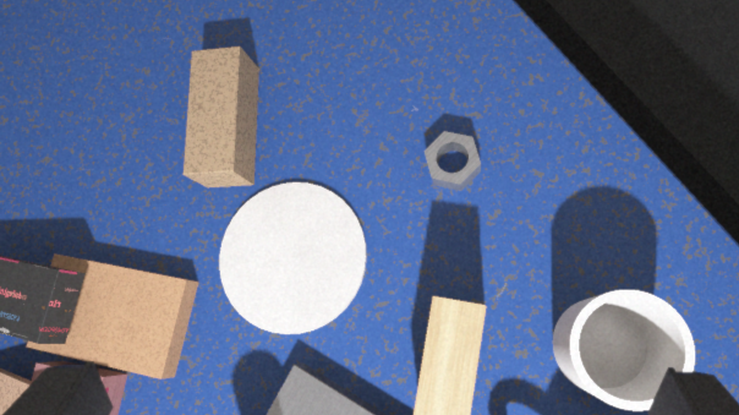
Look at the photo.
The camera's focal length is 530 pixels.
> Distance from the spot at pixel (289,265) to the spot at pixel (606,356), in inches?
roughly 8.1 inches
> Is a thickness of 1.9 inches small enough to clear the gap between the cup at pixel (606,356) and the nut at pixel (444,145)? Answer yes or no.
yes
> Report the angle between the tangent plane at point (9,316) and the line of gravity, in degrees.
roughly 80°
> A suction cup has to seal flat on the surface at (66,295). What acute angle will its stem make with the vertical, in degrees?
roughly 80°
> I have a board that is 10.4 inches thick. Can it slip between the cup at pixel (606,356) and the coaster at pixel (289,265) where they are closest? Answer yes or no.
no
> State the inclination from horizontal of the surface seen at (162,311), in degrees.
roughly 0°
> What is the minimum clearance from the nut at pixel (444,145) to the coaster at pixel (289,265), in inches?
roughly 2.2 inches
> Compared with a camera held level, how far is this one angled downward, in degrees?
roughly 72°
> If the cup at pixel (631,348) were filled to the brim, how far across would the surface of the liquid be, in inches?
roughly 1.9 inches
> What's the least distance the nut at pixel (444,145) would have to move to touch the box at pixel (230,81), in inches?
roughly 4.8 inches
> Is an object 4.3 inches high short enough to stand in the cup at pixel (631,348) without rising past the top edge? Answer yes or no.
no
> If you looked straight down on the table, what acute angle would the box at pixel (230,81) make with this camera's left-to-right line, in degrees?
roughly 90°
